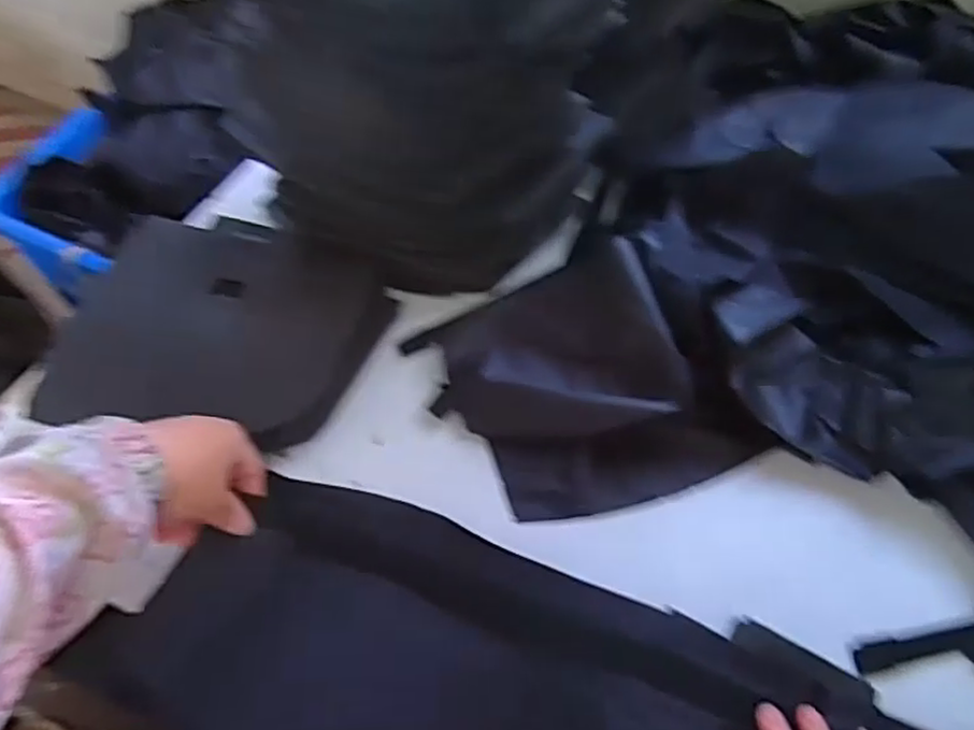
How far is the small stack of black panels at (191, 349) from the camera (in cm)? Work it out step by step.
Edge pixels: (73, 312), (372, 351)
True span: about 24.3 cm
Span in pixels = sqrt((372 - 73)^2 + (351 - 312)^2) = 302 px
Focal length: about 730 px
Depth = focal length * true span / span in pixels = 730 * 24.3 / 302 = 58.7 cm
